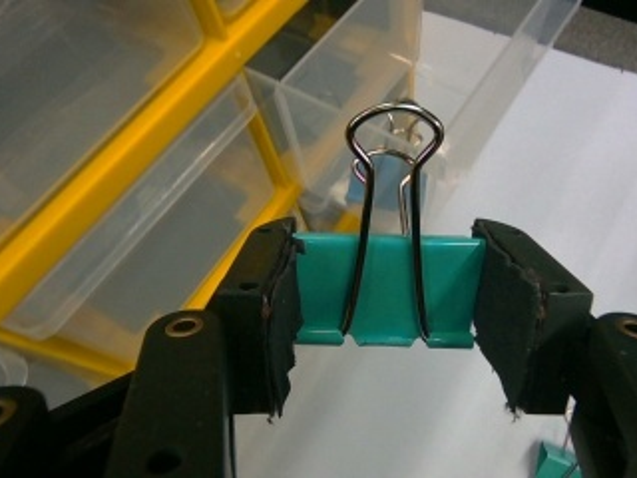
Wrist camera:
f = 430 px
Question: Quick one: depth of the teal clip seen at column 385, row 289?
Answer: Maybe 9.5 cm.

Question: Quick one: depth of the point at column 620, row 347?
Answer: Maybe 6.1 cm.

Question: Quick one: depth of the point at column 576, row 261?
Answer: Maybe 31.3 cm.

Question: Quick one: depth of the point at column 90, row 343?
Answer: Maybe 17.6 cm.

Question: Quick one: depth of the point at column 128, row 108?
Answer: Maybe 14.5 cm.

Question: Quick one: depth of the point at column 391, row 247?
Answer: Maybe 9.4 cm.

